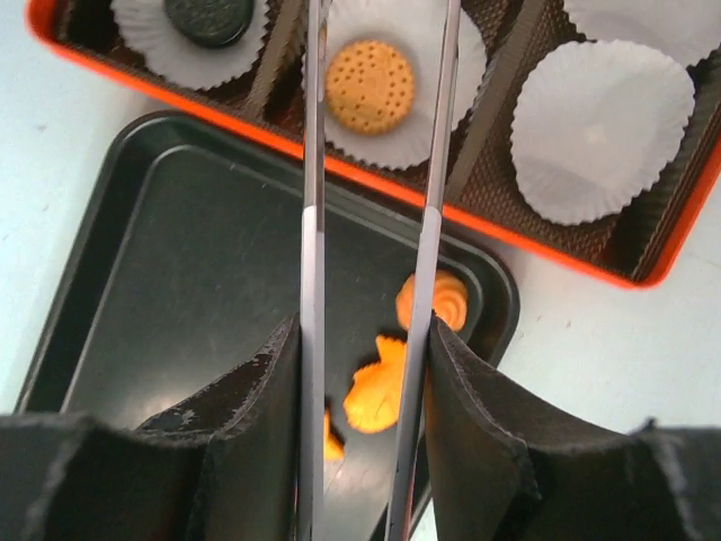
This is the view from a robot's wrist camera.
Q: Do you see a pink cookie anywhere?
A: Nope.
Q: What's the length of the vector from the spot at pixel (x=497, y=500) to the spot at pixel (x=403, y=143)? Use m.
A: Approximately 0.224 m.
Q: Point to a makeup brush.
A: Not in view.
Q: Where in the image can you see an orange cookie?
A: (x=370, y=86)
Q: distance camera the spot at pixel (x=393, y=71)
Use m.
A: Approximately 0.255 m.
